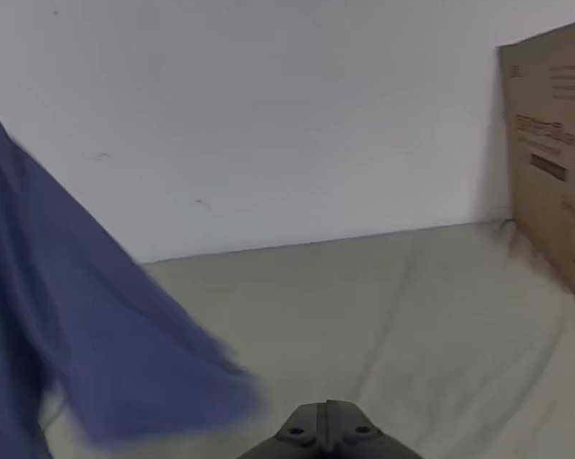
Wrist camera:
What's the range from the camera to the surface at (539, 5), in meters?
0.883 m
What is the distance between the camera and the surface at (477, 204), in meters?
1.104 m
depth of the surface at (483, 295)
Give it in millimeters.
716 mm
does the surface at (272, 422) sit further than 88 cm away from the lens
No
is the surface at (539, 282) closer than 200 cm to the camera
Yes
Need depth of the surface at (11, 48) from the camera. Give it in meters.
1.235 m
